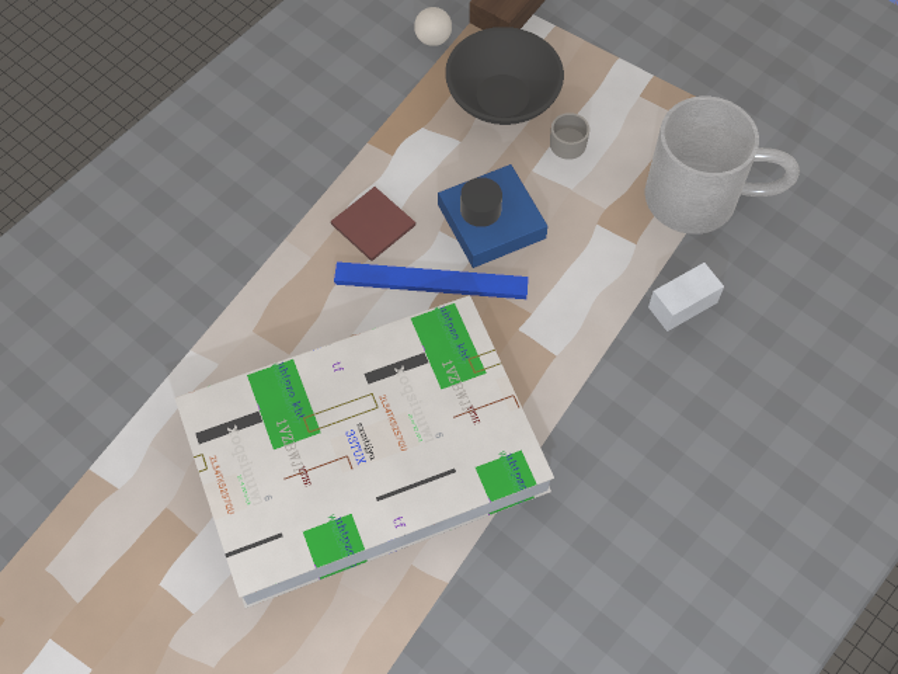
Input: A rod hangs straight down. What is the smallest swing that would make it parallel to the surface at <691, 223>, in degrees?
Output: 0
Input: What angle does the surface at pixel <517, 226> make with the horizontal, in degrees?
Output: 0
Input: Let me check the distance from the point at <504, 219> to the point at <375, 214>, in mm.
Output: 100
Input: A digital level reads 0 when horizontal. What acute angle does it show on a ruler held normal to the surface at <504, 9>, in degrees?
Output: 89
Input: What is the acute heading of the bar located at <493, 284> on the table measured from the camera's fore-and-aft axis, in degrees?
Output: 85
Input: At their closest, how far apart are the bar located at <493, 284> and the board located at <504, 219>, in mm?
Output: 7
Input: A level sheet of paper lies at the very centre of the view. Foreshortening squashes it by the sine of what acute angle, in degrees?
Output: 63
